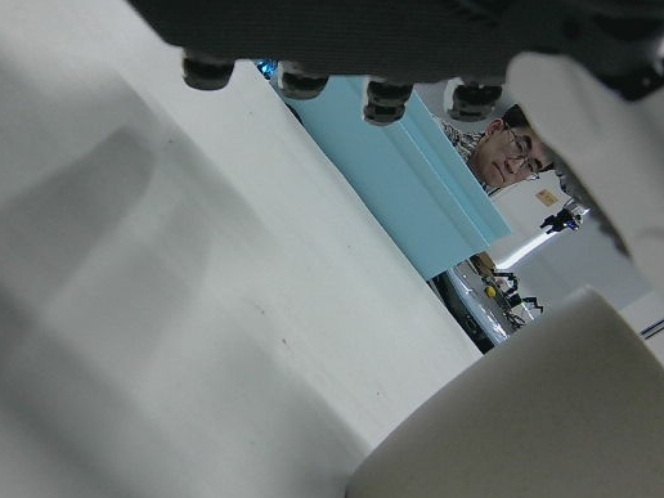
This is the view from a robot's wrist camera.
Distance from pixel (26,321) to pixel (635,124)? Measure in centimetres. 14.0 centimetres
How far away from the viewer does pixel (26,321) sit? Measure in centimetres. 13.3 centimetres
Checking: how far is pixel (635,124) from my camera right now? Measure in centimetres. 12.7 centimetres
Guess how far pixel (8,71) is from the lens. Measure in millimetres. 187 millimetres
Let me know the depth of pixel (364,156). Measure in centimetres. 66.9 centimetres
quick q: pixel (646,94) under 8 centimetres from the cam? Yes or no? no
